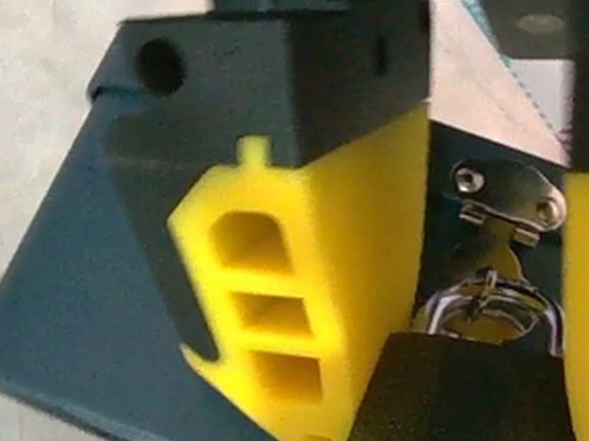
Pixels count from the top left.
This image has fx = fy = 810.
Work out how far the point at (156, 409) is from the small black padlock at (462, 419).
6.5 cm
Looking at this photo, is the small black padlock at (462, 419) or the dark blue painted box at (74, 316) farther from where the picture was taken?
the dark blue painted box
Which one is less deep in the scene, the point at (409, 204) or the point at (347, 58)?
the point at (347, 58)
